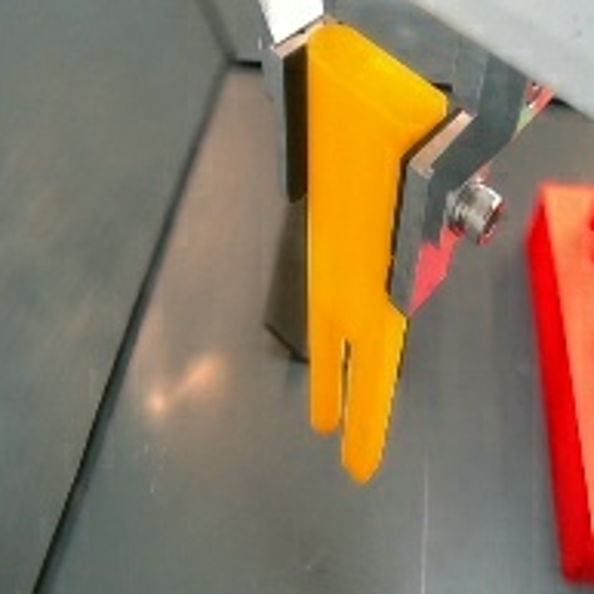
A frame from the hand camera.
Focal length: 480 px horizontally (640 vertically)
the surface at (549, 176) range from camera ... 470 mm.
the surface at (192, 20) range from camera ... 560 mm.
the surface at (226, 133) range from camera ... 529 mm.
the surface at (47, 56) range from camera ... 428 mm.
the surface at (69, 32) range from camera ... 449 mm.
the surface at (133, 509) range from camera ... 345 mm.
